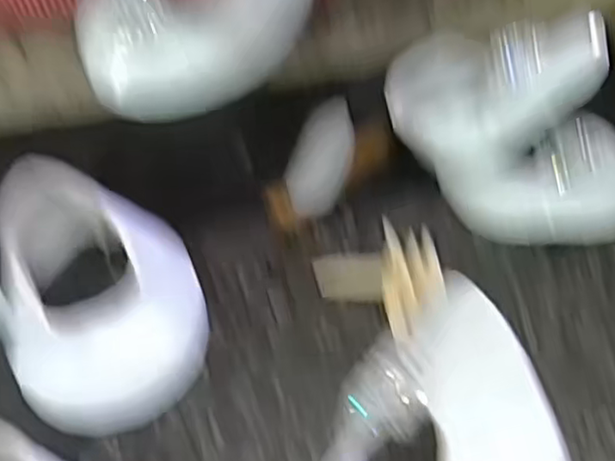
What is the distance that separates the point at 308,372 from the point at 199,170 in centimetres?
22.7

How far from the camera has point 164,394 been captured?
42.3 centimetres

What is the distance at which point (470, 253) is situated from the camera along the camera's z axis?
0.47m

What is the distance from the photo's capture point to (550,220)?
18.69 inches

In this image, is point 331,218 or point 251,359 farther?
point 331,218

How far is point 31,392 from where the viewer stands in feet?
1.37

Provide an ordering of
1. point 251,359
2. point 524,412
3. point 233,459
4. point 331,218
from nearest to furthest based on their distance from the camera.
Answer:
1. point 524,412
2. point 233,459
3. point 251,359
4. point 331,218

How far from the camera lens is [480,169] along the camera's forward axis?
0.47 m

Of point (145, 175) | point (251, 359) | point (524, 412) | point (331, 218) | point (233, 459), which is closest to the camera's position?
point (524, 412)

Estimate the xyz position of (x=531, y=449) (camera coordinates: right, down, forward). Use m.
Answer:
(0.082, 0.080, 0.244)

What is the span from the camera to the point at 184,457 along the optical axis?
1.295 ft

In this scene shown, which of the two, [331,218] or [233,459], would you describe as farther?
[331,218]

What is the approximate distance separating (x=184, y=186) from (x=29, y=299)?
7.03 inches

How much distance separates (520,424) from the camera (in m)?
0.25

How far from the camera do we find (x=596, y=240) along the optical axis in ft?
1.52

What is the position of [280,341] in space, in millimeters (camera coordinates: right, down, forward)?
(-17, 72, 440)

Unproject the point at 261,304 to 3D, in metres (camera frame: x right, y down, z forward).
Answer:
(-0.032, 0.051, 0.459)

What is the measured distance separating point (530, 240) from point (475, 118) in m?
0.09

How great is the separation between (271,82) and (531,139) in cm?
23.7

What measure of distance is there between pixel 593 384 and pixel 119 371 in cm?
29.0

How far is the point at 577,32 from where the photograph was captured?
45.9 centimetres

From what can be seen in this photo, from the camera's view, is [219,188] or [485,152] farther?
[219,188]

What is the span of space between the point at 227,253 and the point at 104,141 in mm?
154
